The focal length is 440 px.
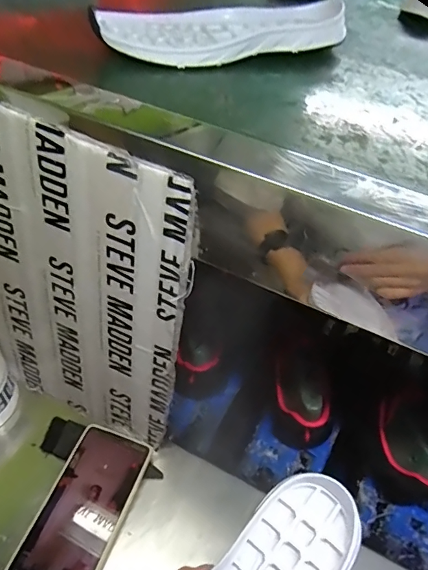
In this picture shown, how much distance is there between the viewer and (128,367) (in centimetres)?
42.5

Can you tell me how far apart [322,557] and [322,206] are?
0.51m

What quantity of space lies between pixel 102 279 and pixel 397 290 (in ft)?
1.17

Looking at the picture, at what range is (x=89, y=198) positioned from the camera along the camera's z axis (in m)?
0.33

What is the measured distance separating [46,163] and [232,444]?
1.275 feet

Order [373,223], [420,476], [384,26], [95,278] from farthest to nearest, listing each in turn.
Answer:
[373,223], [384,26], [420,476], [95,278]

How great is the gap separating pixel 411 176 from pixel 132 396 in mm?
329

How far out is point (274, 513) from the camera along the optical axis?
0.34m

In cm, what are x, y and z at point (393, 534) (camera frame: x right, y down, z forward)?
(20.2, 28.1, 47.8)

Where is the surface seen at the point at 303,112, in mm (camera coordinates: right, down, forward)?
(71, -137, 356)

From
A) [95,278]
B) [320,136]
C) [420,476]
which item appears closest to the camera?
[320,136]

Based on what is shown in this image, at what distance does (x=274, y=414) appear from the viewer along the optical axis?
0.57m

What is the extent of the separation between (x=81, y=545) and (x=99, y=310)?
22.5 cm

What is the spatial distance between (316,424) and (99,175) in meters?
0.35

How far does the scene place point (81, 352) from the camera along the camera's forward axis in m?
0.45

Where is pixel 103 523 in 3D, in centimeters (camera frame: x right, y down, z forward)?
(-10.8, 23.4, 42.3)

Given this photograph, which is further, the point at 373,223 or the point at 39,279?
the point at 373,223

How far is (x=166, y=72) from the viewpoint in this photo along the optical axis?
39.0 cm

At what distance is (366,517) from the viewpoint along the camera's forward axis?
0.49m

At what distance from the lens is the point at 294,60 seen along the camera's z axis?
435 millimetres

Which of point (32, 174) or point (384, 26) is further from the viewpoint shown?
point (384, 26)

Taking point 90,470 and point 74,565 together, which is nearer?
point 74,565

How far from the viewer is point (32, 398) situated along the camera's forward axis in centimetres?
53.9
